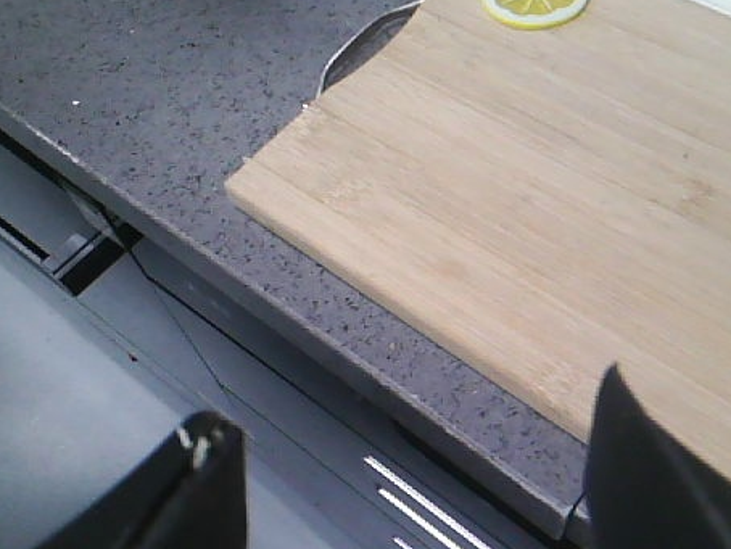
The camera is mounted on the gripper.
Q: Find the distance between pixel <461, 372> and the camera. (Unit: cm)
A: 33.6 cm
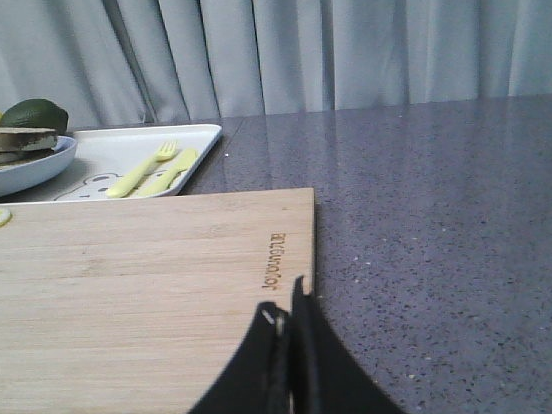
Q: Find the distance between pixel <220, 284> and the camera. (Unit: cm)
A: 28.6 cm
